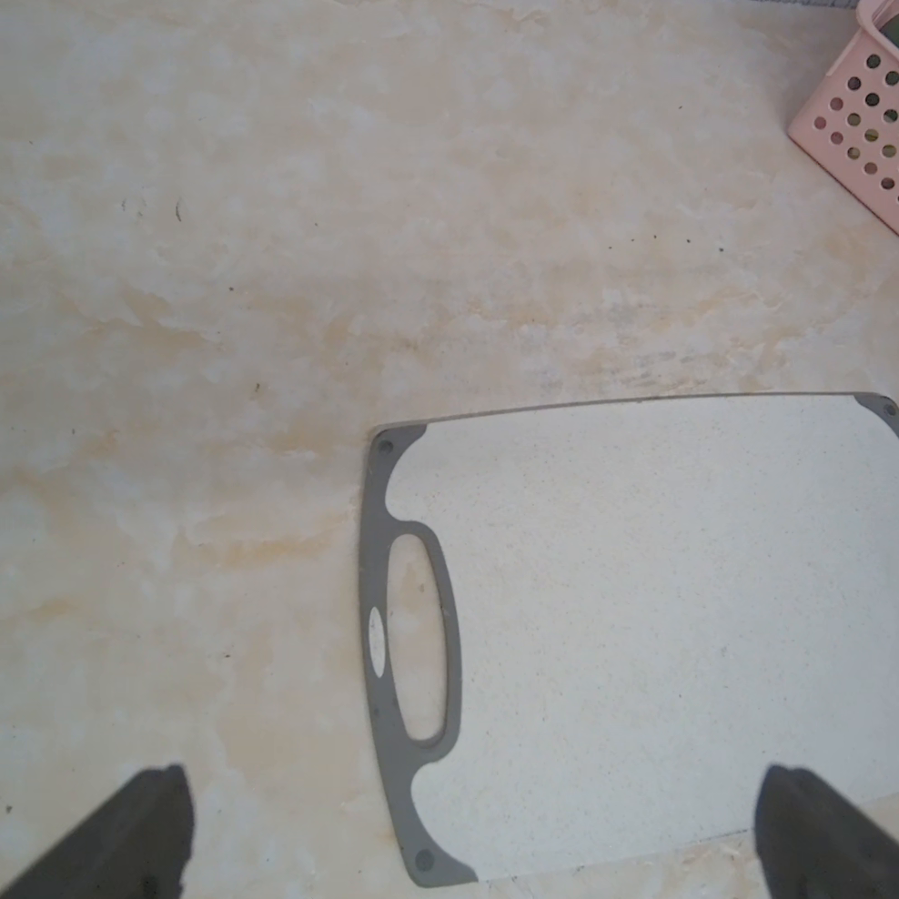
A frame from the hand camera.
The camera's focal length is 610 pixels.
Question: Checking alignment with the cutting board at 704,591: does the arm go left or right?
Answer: right

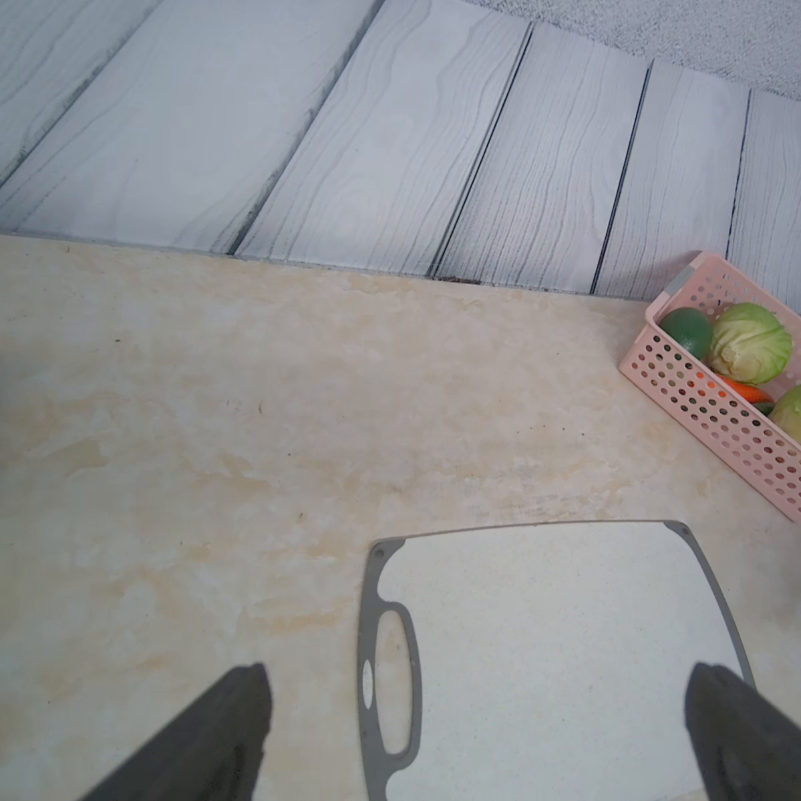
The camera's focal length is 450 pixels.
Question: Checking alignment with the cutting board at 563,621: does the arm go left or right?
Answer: right

